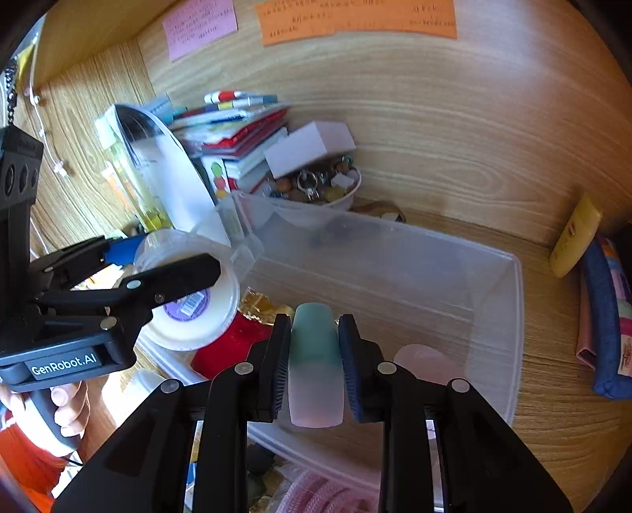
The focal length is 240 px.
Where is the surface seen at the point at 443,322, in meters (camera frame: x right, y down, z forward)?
(0.113, 0.052, 0.184)

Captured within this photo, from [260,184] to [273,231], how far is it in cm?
5.7

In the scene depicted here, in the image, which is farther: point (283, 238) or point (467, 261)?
point (283, 238)

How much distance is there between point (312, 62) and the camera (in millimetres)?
199

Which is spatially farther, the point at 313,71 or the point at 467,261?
the point at 313,71

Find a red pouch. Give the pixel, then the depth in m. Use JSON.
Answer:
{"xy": [233, 347], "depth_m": 0.182}

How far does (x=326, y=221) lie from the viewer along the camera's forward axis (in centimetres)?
19.6

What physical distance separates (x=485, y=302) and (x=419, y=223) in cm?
13.0

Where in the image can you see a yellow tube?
(574, 236)

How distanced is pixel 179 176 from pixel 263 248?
129mm

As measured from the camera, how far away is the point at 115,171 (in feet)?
0.871

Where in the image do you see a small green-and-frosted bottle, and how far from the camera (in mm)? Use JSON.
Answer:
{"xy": [313, 362], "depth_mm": 95}

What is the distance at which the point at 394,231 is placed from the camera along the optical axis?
16.8 centimetres

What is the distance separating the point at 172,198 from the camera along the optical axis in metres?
0.280

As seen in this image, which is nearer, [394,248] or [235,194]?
[394,248]

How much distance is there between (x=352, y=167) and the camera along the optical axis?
0.255m

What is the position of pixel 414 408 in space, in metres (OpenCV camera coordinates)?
(0.029, 0.041, 0.055)

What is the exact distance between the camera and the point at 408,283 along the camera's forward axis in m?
0.205

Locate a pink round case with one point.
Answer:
(427,357)

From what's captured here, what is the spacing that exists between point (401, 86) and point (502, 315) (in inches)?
8.72

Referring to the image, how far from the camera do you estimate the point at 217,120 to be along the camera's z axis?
8.38 inches
